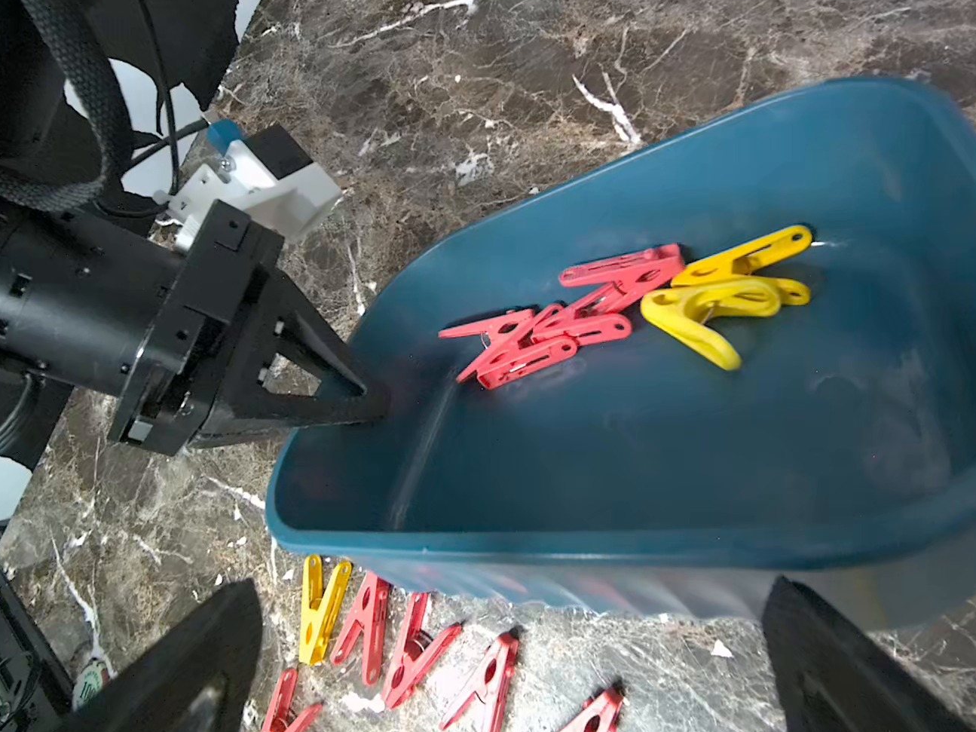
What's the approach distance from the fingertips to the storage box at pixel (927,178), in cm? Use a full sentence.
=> Moving straight along its axis, the tool tip reaches the level of the storage box at pixel (927,178) after 9.0 cm.
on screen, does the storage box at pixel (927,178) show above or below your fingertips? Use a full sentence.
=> In the photo, the storage box at pixel (927,178) is above the fingertips.
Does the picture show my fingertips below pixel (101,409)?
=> Yes.
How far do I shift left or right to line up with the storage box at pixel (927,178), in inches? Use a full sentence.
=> The arm's lateral step to align the jaws with the storage box at pixel (927,178) is 4.9 in to the right.
